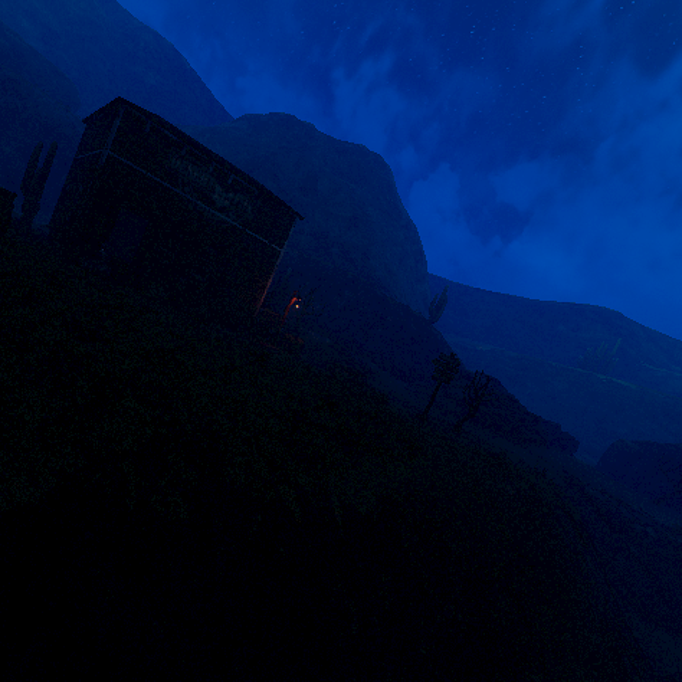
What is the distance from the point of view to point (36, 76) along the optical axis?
2087 inches

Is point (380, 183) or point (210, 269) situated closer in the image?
point (210, 269)

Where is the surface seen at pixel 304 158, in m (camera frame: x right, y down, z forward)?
(-5.21, -23.46, 61.50)

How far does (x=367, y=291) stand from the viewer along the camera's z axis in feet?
143

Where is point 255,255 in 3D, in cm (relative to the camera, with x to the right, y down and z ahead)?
(-479, -459, 2498)

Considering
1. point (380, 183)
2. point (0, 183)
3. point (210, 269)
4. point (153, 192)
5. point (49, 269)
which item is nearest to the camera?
point (49, 269)

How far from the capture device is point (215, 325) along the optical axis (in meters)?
21.0

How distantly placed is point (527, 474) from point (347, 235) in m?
39.8

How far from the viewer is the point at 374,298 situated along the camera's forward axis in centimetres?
4331

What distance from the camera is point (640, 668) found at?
16575 mm

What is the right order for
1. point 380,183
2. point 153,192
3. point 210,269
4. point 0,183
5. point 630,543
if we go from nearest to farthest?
point 153,192 → point 210,269 → point 630,543 → point 0,183 → point 380,183

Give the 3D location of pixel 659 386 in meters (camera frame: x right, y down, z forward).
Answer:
(49.99, 7.56, 78.62)

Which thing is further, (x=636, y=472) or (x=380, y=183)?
(x=380, y=183)

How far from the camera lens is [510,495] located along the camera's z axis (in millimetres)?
17941

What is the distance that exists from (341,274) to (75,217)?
27218mm

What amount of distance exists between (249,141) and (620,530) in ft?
192

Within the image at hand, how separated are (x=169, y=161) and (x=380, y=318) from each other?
974 inches

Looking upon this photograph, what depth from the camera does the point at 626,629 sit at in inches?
714

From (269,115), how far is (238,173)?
53.9m

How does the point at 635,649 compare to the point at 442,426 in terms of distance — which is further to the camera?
the point at 442,426

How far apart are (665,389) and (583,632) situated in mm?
75432

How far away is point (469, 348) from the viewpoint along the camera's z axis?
269 ft

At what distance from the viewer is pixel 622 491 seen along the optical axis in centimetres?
3222
